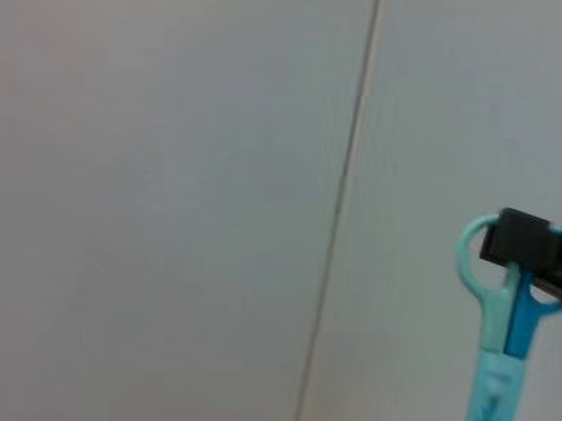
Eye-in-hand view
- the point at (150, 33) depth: 41.2 centimetres
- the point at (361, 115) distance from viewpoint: 52.6 centimetres
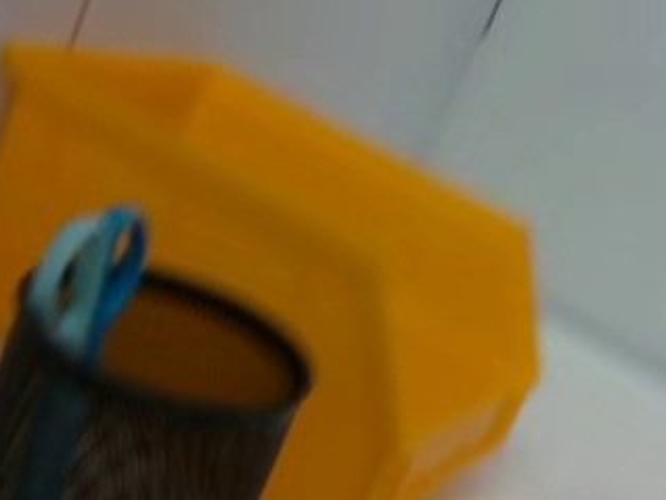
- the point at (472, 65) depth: 89.0 centimetres
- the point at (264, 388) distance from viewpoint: 38.0 centimetres
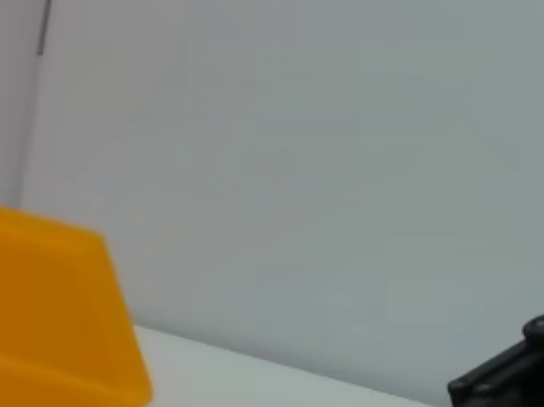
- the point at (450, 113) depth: 78.8 centimetres
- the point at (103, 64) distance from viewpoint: 84.3 centimetres
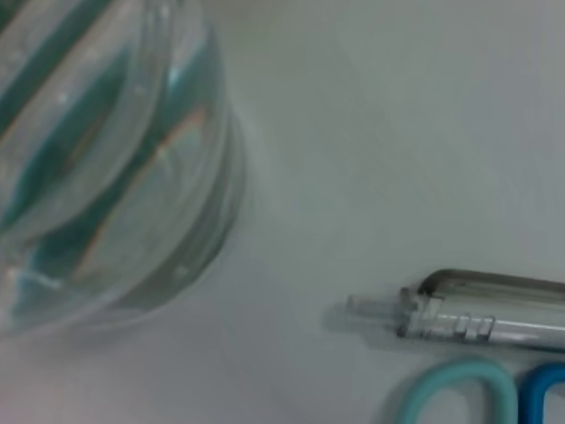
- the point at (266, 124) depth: 19.8 centimetres
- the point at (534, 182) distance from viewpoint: 19.6 centimetres
